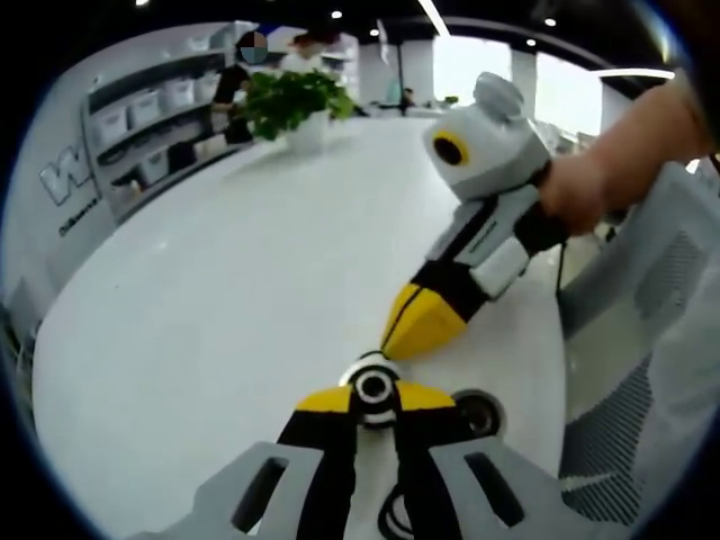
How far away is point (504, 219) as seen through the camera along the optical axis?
11.4cm

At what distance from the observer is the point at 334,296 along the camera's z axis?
20.4 cm

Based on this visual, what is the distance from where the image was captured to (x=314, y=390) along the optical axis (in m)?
0.141

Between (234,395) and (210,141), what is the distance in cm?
246.7

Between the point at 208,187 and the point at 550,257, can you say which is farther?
the point at 208,187

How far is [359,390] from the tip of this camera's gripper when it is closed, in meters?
0.010

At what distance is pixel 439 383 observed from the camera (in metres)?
0.140

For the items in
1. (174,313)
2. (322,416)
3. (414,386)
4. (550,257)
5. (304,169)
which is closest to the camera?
(322,416)

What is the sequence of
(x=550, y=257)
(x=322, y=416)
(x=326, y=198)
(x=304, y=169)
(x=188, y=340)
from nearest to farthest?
(x=322, y=416)
(x=188, y=340)
(x=550, y=257)
(x=326, y=198)
(x=304, y=169)

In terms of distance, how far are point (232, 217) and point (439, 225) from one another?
0.328 metres

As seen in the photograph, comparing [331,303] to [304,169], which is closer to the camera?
[331,303]

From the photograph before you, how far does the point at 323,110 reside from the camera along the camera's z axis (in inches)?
22.85

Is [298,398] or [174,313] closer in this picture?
[298,398]

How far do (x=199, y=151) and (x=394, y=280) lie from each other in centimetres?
236.3

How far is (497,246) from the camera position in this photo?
0.348 ft

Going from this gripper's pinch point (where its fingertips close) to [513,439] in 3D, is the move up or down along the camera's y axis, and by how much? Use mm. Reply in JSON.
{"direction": "down", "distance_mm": 42}

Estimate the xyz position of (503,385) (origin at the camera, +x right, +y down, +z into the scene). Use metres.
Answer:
(0.091, 0.073, 0.131)

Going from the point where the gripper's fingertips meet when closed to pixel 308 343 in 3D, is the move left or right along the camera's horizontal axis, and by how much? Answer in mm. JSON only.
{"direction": "left", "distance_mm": 48}

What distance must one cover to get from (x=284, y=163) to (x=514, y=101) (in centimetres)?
62.4

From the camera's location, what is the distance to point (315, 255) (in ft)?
0.815

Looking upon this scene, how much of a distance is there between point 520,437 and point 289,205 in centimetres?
39.8

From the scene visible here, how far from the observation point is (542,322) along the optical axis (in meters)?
0.162

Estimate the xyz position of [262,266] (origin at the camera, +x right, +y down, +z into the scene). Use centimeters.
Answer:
(-11.5, -1.1, 24.3)

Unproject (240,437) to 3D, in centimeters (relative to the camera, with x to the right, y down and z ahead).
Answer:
(-8.4, 10.5, 11.4)

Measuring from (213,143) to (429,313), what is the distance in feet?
8.260

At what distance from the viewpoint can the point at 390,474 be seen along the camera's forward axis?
0.325ft

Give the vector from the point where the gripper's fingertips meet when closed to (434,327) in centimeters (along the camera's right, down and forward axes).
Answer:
(3.1, -3.1, 0.5)
